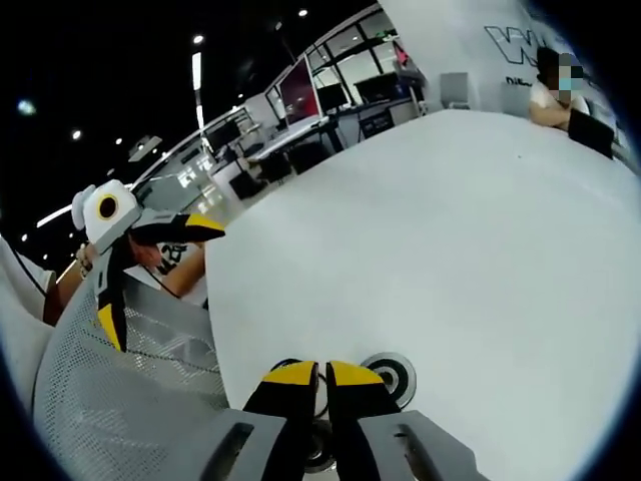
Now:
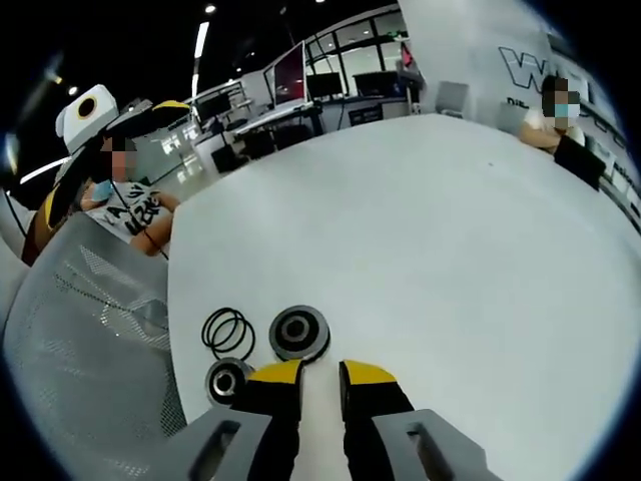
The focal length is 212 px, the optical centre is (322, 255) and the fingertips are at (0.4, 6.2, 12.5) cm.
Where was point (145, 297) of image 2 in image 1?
[179, 337]
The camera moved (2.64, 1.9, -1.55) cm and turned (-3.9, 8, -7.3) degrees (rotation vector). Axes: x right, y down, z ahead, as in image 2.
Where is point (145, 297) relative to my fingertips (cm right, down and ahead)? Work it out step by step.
Same point in image 1: (179, 337)
Lens distortion: too large to triangulate
Estimated depth ~ 20.9 cm
Right of the camera ~ -24.0 cm
Down from the camera ~ 5.6 cm
From the fingertips = (right, down, depth) - fingertips = (-24.0, 5.6, 20.9) - (0.4, 6.2, 12.5) = (-24.4, -0.6, 8.4) cm
If I closed now, would that point be between the fingertips? no
